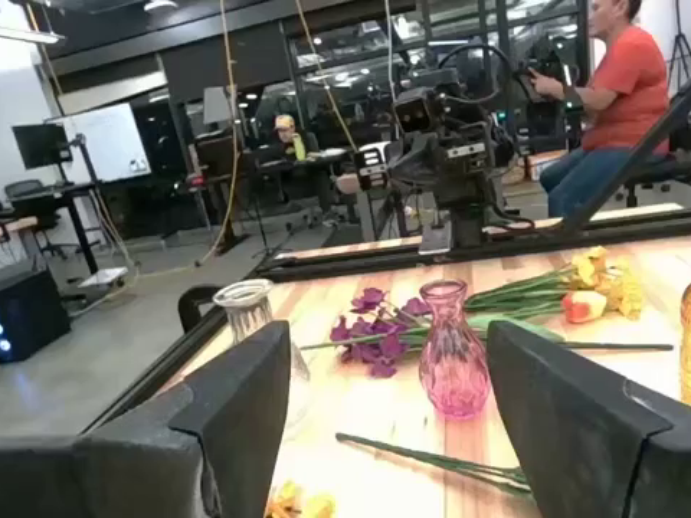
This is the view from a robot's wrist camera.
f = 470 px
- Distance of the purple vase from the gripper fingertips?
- 28.0 cm
